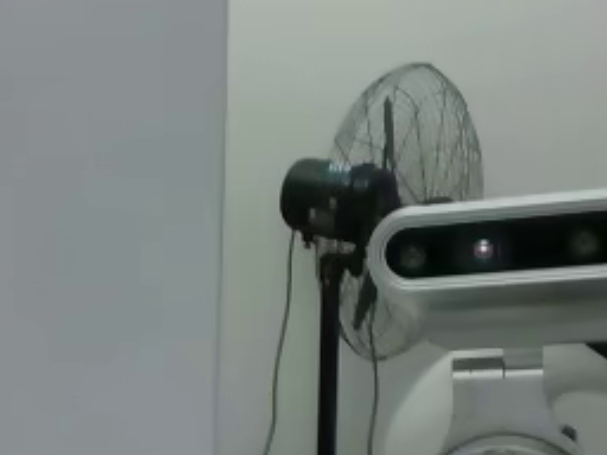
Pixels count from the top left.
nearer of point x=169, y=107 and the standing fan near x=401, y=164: Point x=169, y=107
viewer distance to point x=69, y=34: 83 centimetres
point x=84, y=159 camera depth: 83 centimetres
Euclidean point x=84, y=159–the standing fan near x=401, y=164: 201 centimetres
